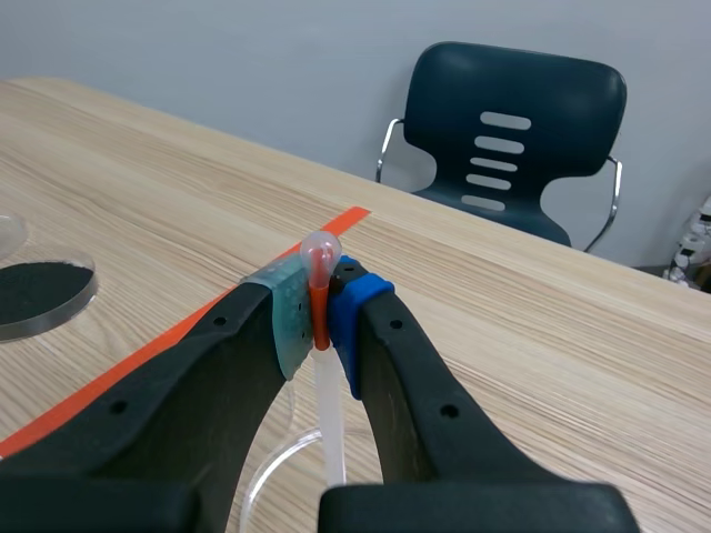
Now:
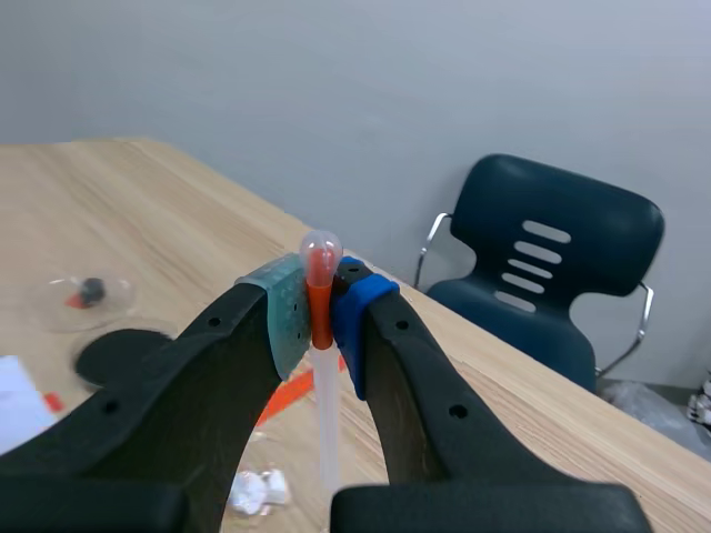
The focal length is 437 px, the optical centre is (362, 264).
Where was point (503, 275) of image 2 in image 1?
[467, 177]
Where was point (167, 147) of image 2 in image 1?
[63, 82]
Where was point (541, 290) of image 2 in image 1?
[508, 185]
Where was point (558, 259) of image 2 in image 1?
[520, 148]
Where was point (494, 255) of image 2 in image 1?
[455, 157]
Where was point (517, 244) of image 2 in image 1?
[477, 140]
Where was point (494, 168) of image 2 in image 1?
[440, 61]
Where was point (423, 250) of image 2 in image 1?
[380, 163]
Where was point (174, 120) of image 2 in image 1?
[73, 59]
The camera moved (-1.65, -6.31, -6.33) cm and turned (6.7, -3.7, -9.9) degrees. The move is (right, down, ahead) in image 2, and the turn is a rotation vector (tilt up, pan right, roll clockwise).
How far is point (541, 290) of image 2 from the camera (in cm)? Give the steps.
Match in image 1: (508, 185)
Lens distortion: small
With the camera's turn undone = (508, 185) rotated by (-6.7, 3.7, 9.9) degrees = (545, 264)
Parallax in y = 264 - 290 = -26 px
Pixels from centre = 264 - 264 = 0 px
Depth = (focal length · move down - pixels from centre · move ahead) / parallax = (437 · (-6.31) - 0 · (-6.33)) / (-26) = (-2757.47 - 0) / (-26) = -2757.47 / (-26) = 106.1 cm
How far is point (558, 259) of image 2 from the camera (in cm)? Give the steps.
Match in image 1: (520, 148)
Lens distortion: small
With the camera's turn undone = (520, 148) rotated by (-6.7, 3.7, 9.9) degrees = (563, 230)
Parallax in y = 230 - 259 = -29 px
Pixels from centre = 230 - 264 = -34 px
Depth = (focal length · move down - pixels from centre · move ahead) / parallax = (437 · (-6.31) - (-34) · (-6.33)) / (-29) = (-2757.47 - 215.22) / (-29) = -2972.69 / (-29) = 102.5 cm
